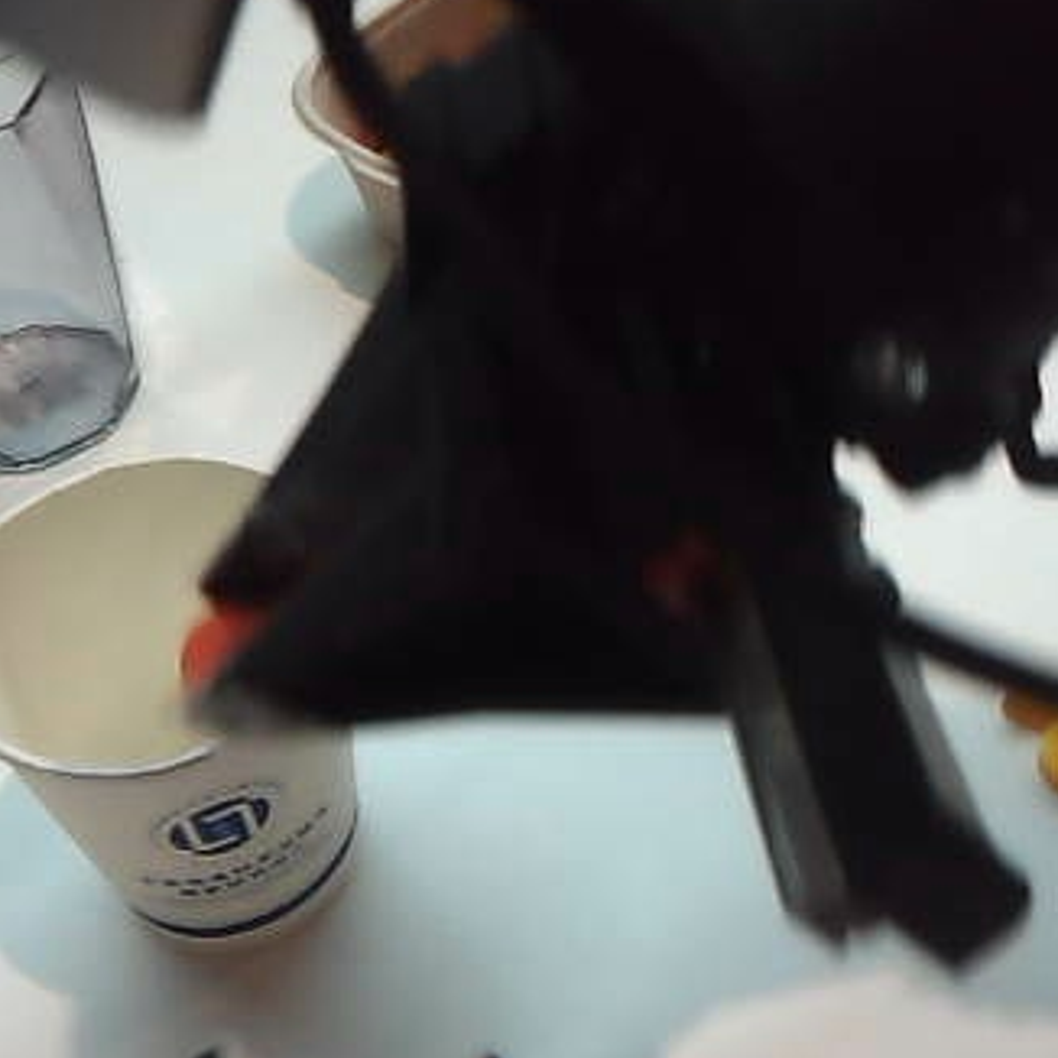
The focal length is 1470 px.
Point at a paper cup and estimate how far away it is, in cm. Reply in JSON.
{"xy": [219, 832], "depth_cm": 26.2}
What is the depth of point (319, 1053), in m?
0.29
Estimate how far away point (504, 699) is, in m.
0.19
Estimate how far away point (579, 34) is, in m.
0.13
